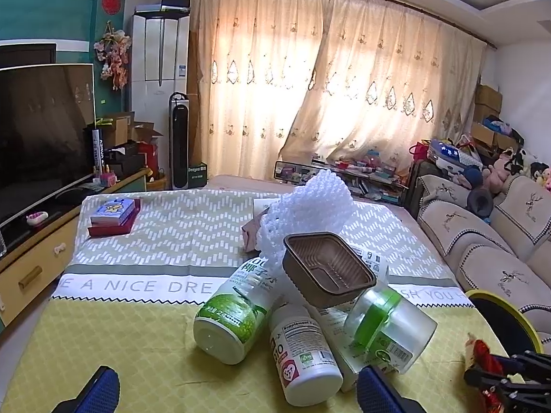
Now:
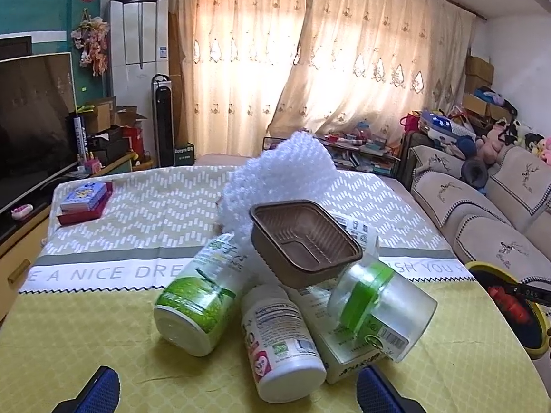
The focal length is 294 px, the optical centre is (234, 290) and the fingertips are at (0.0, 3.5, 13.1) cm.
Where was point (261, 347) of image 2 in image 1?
[290, 357]
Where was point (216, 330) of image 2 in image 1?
[250, 341]
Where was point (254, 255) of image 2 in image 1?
[283, 278]
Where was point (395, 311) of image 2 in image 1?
[402, 330]
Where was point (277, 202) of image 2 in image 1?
[304, 233]
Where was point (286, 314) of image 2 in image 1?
[310, 330]
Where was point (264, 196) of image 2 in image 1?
[293, 228]
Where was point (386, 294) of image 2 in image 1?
[394, 316]
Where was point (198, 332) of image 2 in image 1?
[235, 342]
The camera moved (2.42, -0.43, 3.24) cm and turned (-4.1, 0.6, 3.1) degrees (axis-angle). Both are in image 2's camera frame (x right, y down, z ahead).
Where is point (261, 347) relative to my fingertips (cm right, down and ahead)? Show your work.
Same point in image 1: (290, 357)
Lens distortion: small
Corrected for the turn = (290, 357) rotated by (4.1, -0.6, -3.1) degrees = (289, 332)
Disparity in x = 289 − 261 = 28 px
Pixels from centre = 289 − 234 = 55 px
Depth = (focal length × move right − pixels from centre × move ahead) / disparity = (294 × 2.42 − 55 × 3.24) / 28 = (711.48 − 178.2) / 28 = 533.28 / 28 = 19.0 cm
Right of the camera = (x − centre x) × depth / focal length = (261 − 234) × 19.0 / 294 = 1.7 cm
Down from the camera = (y − centre y) × depth / focal length = (347 − 290) × 19.0 / 294 = 3.7 cm
Offset = (right, down, depth) − fingertips = (1.7, 3.7, 19.0) − (0.0, 3.5, 13.1) = (1.7, 0.2, 5.9) cm
Would closing now pinch that exact spot? no
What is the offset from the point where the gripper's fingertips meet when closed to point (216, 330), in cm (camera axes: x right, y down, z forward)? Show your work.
Same point in image 1: (250, 341)
Lens distortion: small
Corrected for the turn = (250, 341) rotated by (4.1, -0.6, -3.1) degrees = (249, 319)
Disparity in x = 249 − 216 = 33 px
Pixels from centre = 249 − 234 = 15 px
Depth = (focal length × move right − pixels from centre × move ahead) / disparity = (294 × 2.42 − 15 × 3.24) / 33 = (711.48 − 48.6) / 33 = 662.88 / 33 = 20.1 cm
Right of the camera = (x − centre x) × depth / focal length = (216 − 234) × 20.1 / 294 = -1.2 cm
Down from the camera = (y − centre y) × depth / focal length = (330 − 290) × 20.1 / 294 = 2.7 cm
Offset = (right, down, depth) − fingertips = (-1.2, 2.7, 20.1) − (0.0, 3.5, 13.1) = (-1.2, -0.8, 7.0) cm
Would closing now pinch that exact spot? no
